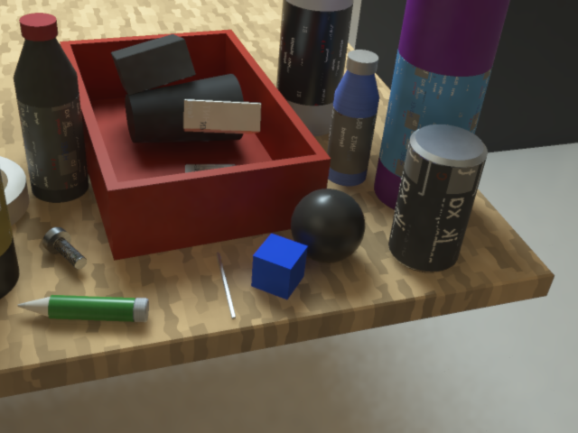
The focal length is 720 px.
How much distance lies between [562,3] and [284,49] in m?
1.512

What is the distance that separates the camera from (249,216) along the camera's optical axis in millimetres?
665

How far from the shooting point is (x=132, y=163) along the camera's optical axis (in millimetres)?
756

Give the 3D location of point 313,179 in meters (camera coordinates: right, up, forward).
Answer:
(0.023, 0.035, 0.666)

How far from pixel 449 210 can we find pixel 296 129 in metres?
0.176

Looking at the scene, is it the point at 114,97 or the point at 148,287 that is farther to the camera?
the point at 114,97

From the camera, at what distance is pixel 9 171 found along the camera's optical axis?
69.1 cm

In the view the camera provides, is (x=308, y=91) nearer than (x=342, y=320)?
No

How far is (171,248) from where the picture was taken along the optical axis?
65.3 cm

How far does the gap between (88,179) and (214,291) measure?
7.76 inches

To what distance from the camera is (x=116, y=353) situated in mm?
555

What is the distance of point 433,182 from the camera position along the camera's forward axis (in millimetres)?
596

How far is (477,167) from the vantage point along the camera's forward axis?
0.591 metres

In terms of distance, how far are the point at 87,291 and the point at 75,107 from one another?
17.1cm

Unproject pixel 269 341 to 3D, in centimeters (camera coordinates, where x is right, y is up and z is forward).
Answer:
(-1.6, -10.4, 60.2)

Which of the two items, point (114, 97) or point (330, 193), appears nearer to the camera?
point (330, 193)

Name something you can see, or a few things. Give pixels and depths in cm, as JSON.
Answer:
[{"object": "box", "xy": [221, 116], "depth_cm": 67.1}, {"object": "marker", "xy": [90, 308], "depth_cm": 56.6}, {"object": "can", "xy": [436, 197], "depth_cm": 60.3}, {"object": "ball", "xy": [328, 225], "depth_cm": 61.3}]

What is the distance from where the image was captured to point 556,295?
1.759 meters
